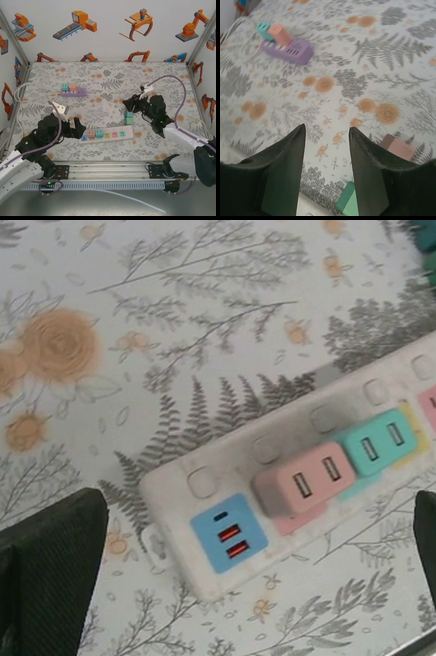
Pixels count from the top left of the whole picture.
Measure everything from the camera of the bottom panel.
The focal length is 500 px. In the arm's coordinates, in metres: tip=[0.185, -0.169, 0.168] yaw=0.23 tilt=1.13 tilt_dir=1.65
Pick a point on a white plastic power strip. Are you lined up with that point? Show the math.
White plastic power strip: pixel (172, 510)
Going straight down, the gripper lands at: (189, 526)
Offset right in the picture ≈ -0.009 m
Offset up in the picture ≈ 0.008 m
Picture right, in the arm's axes = (cos(yaw), sin(yaw)) = (cos(0.23), sin(0.23)) = (0.974, 0.228)
Picture up, in the arm's axes = (-sin(yaw), cos(yaw)) = (-0.228, 0.974)
Move = offset right × picture right + offset up × picture up = -0.009 × (0.974, 0.228) + 0.008 × (-0.228, 0.974) = (-0.011, 0.006) m
New position = tip + move = (0.185, -0.169) + (-0.011, 0.006) = (0.174, -0.163) m
Length of the move = √((-0.011)² + 0.006²) = 0.013 m
Lined up (within 0.02 m)? 0.013 < 0.02, so yes
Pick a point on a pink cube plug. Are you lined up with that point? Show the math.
Pink cube plug: pixel (300, 488)
Going straight down, the gripper lands at: (189, 526)
Offset right in the picture ≈ 0.046 m
Offset up in the picture ≈ 0.016 m
Picture right, in the arm's axes = (cos(yaw), sin(yaw)) = (cos(0.23), sin(0.23)) = (0.974, 0.228)
Picture up, in the arm's axes = (-sin(yaw), cos(yaw)) = (-0.228, 0.974)
Move = offset right × picture right + offset up × picture up = 0.046 × (0.974, 0.228) + 0.016 × (-0.228, 0.974) = (0.041, 0.026) m
New position = tip + move = (0.185, -0.169) + (0.041, 0.026) = (0.226, -0.143) m
Length of the move = √(0.041² + 0.026²) = 0.049 m
Lined up (within 0.02 m)? 0.049 ≥ 0.02, so no
